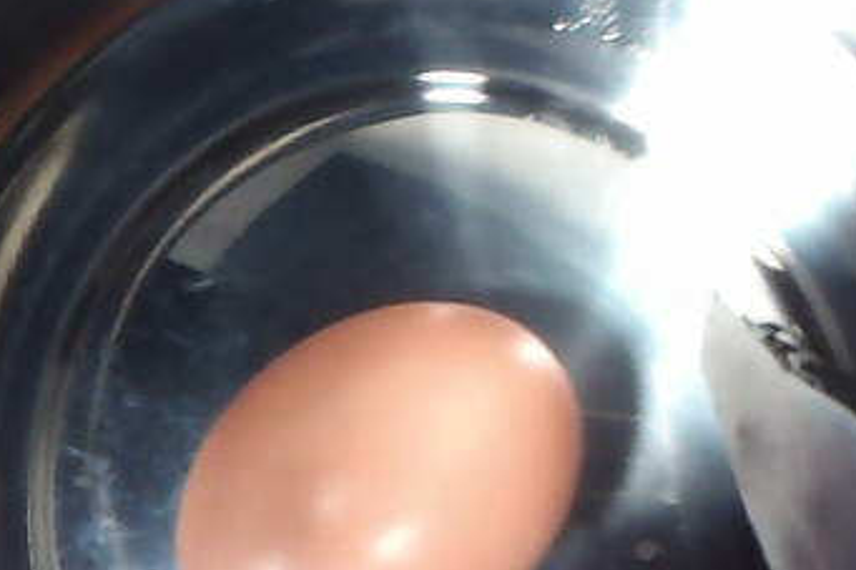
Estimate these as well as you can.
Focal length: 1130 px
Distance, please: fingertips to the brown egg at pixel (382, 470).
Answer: 1.7 centimeters
